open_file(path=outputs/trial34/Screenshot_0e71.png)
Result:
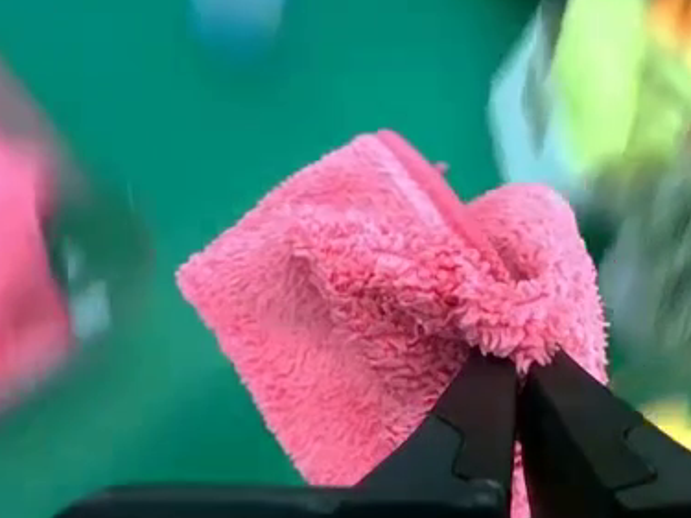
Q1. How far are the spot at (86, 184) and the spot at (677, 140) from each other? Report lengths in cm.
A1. roughly 38.2cm

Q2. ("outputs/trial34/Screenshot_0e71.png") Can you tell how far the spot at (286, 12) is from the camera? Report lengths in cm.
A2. About 42.0cm from the camera.

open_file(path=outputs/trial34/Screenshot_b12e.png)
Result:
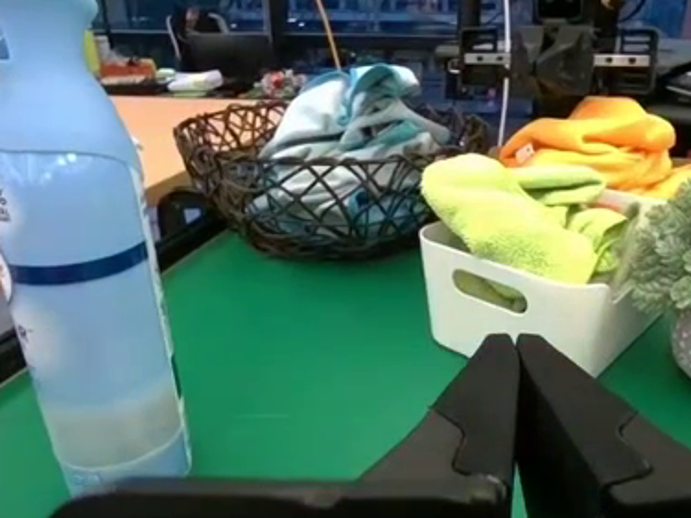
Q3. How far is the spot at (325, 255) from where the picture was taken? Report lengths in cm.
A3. Depth: 56.7cm.

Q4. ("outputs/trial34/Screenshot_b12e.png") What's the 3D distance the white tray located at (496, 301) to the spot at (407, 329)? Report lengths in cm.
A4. 9.4cm

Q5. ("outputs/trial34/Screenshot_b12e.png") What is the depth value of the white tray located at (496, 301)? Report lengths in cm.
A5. Looks like 37.3cm.

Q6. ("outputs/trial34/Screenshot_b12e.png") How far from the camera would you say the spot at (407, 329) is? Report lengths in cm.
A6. 44.9cm or so.

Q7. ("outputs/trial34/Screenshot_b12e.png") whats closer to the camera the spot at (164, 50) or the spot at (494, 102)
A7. The spot at (494, 102) is closest.

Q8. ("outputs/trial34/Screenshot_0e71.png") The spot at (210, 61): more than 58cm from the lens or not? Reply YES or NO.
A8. NO

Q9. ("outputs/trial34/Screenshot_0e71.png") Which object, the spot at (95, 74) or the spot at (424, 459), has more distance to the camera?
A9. The spot at (95, 74) sits farther back.

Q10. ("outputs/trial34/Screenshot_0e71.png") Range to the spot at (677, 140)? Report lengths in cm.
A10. 39.9cm.

